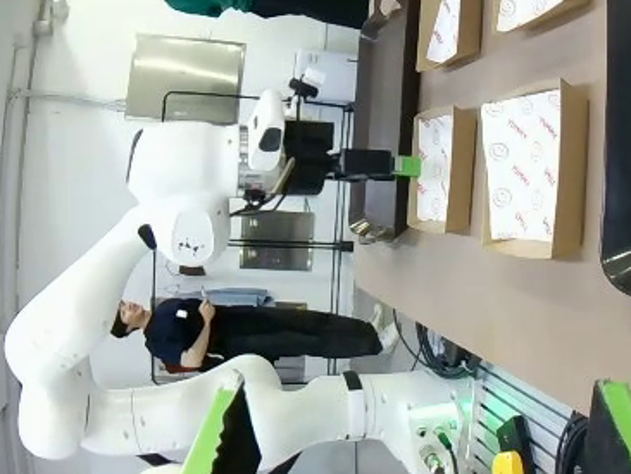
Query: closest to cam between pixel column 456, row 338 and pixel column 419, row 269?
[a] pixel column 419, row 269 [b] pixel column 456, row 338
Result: [b] pixel column 456, row 338
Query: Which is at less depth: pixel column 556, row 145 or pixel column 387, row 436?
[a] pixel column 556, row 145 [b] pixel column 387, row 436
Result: [a] pixel column 556, row 145
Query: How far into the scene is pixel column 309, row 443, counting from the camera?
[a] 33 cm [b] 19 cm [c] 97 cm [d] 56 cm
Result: [c] 97 cm
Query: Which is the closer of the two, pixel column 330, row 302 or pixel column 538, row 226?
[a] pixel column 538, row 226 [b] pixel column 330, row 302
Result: [a] pixel column 538, row 226
